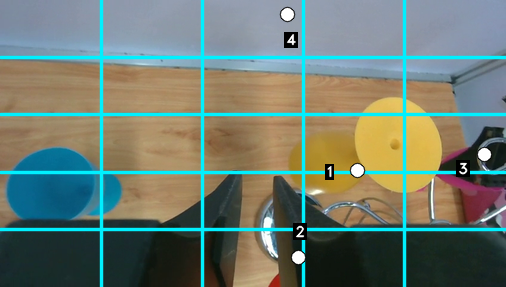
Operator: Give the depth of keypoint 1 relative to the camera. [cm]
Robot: 26.1 cm
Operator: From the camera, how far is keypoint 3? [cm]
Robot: 42.0 cm
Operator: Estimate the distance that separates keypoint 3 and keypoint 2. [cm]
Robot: 51.1 cm
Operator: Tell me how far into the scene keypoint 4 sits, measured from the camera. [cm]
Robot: 44.0 cm
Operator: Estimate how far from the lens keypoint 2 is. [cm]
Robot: 6.2 cm
